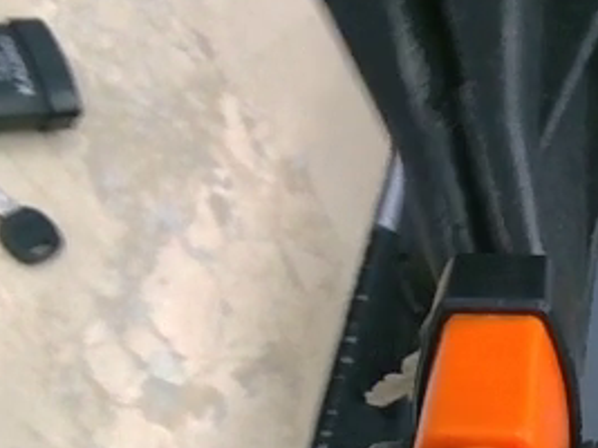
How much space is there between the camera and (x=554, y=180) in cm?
16.5

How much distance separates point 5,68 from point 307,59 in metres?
0.224

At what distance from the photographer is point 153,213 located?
0.564 meters

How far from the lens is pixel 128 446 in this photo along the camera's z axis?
0.493 metres

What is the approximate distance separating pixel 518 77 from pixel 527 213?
0.073 ft

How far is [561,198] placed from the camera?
0.542 feet

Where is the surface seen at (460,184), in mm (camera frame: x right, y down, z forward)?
(27, -7, 158)

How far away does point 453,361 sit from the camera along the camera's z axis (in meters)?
0.120

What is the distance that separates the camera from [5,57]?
525mm

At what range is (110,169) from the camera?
56.2 cm

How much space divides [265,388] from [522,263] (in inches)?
16.61

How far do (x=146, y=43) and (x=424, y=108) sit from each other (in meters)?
0.476

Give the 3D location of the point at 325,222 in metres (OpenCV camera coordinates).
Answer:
(0.020, 0.000, 0.632)

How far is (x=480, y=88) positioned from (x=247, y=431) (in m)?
0.404

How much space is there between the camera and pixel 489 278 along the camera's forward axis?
136 mm

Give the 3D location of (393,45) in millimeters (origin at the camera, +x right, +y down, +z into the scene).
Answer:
(16, -29, 162)

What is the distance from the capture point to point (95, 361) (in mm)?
506

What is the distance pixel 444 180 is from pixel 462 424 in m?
0.059
